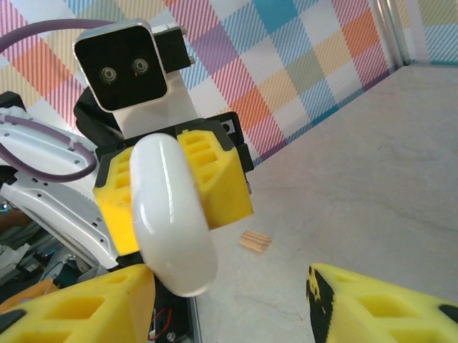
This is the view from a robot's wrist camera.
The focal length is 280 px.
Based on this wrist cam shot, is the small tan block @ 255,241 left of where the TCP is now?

No.

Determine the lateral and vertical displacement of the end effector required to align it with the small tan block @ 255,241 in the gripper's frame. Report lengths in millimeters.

right: 51 and down: 269

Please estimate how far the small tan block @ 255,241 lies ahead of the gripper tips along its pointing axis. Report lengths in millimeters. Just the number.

340

